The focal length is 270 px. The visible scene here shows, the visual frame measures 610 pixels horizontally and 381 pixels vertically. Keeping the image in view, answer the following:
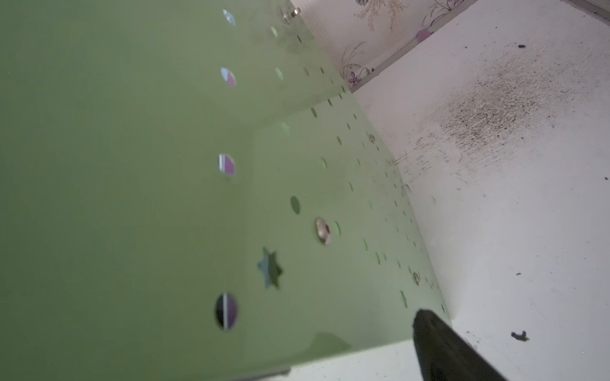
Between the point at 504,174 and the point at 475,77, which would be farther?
the point at 475,77

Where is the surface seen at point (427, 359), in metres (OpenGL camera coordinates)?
(0.035, -0.045, -0.083)

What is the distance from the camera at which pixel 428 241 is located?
33.1 centimetres

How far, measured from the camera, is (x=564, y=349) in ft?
0.823

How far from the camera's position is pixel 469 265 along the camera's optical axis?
0.303m

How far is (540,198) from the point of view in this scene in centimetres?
28.8

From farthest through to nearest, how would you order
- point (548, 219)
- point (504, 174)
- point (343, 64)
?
point (343, 64)
point (504, 174)
point (548, 219)

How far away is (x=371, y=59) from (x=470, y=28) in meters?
0.148

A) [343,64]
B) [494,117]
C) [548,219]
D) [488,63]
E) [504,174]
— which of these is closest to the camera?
[548,219]

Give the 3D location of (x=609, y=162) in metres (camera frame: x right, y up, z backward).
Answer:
(0.289, 0.026, -0.269)

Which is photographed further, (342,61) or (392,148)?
(342,61)

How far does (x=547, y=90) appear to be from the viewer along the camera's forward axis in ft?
1.024

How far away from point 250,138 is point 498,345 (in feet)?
1.035

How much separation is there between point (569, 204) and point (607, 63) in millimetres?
152

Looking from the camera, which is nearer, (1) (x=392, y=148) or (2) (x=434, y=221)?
(2) (x=434, y=221)

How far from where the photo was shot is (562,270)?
26.5cm

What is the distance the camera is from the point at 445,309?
28.5 centimetres

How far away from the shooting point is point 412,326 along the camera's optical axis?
0.304 ft

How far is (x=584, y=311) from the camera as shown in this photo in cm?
25.1

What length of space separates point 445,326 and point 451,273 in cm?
25.7

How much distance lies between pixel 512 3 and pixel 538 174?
23.5 centimetres

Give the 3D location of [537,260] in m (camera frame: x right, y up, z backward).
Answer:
(0.223, -0.062, -0.276)

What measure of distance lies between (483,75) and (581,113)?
10.7cm
